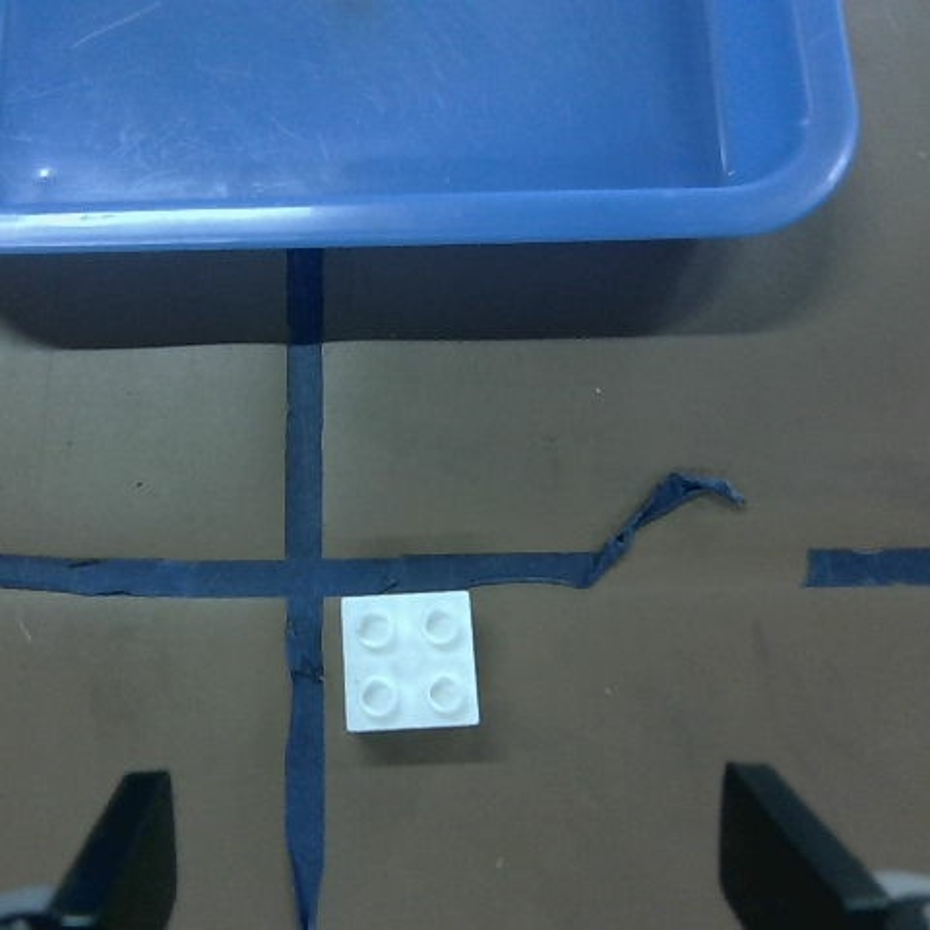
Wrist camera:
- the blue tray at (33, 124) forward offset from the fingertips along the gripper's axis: 12.8 centimeters
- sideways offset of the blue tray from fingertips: left: 11.6 centimeters
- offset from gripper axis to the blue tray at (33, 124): left: 11.6 centimeters, then up: 14.7 centimeters
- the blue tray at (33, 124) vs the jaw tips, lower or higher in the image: higher
